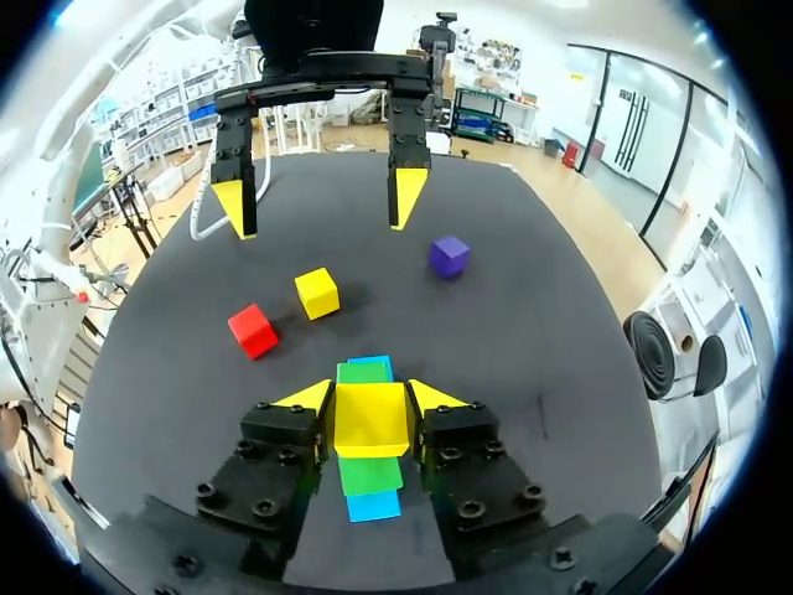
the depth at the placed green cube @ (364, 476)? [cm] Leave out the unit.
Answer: 10.6
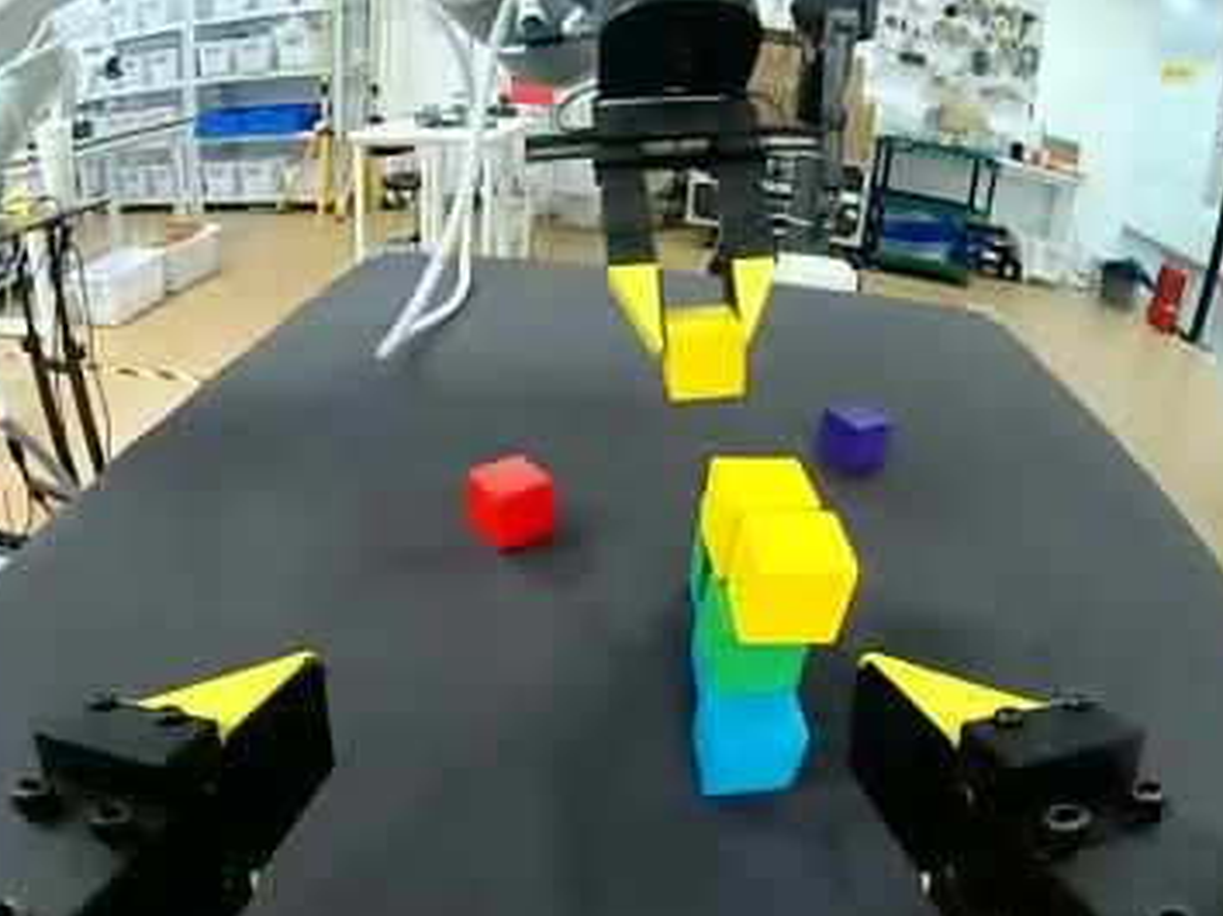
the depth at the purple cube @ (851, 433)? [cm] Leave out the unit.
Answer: 40.6
